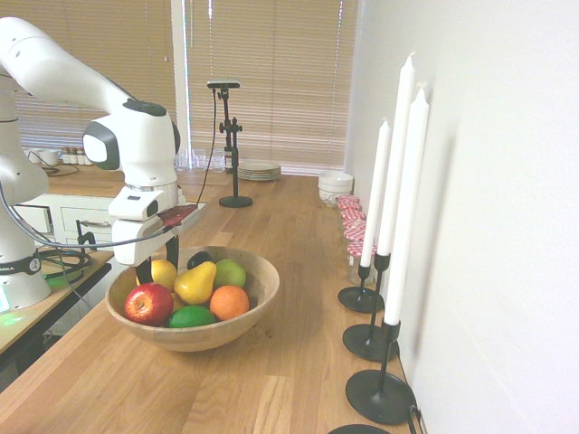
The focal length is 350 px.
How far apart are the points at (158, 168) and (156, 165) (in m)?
0.007
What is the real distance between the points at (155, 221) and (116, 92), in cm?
30.0
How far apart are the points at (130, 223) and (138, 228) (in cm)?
1.5
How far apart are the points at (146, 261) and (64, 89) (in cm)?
38.2
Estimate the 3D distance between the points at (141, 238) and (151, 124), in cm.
18.8
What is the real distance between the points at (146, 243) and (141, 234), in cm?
2.0
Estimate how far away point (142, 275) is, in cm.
64.1
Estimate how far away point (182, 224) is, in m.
0.731
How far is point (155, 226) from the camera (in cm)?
63.6
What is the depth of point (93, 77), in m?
0.710
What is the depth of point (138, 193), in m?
0.593
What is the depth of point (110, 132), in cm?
58.5
